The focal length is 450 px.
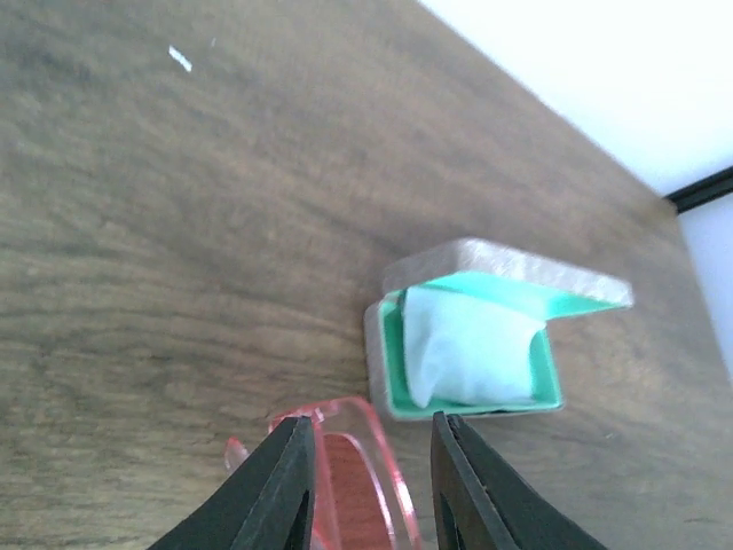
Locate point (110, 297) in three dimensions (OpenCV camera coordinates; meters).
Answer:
(-0.108, 0.008, 0.184)

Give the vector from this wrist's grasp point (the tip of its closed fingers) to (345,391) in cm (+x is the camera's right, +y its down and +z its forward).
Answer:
(-1.4, 2.4, 14.1)

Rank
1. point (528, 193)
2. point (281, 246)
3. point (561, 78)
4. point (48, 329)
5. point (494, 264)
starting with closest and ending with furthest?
1. point (48, 329)
2. point (494, 264)
3. point (281, 246)
4. point (528, 193)
5. point (561, 78)

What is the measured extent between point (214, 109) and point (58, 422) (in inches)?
6.83

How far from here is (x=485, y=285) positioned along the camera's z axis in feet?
0.871

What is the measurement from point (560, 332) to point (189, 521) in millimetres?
376

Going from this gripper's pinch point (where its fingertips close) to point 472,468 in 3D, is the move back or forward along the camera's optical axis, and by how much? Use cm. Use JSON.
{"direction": "back", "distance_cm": 2.7}

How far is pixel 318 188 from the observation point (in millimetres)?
276

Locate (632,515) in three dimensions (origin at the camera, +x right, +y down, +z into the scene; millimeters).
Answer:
(207, 187, 351)

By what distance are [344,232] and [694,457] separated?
0.441 meters

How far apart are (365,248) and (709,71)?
1.761 ft

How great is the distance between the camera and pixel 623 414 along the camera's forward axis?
398mm

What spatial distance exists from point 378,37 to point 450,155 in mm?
117

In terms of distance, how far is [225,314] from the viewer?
0.211 meters

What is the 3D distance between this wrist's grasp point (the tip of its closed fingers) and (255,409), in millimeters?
124

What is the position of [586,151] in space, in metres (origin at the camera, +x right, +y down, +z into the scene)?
(0.279, -0.164, 0.577)

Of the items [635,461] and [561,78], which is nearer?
[635,461]

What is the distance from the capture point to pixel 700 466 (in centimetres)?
45.1

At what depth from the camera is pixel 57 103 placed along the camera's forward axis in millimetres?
199

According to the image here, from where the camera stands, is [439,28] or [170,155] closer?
[170,155]

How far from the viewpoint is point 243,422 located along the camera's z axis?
19.9 centimetres

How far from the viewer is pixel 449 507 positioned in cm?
7.9

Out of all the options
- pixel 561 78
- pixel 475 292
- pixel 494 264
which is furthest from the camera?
pixel 561 78

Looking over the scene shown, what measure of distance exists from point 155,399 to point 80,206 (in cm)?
8.8

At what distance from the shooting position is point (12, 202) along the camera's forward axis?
175 mm

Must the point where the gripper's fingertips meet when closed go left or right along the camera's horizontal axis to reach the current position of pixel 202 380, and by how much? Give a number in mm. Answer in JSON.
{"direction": "left", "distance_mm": 74}

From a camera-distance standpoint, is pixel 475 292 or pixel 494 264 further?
pixel 475 292
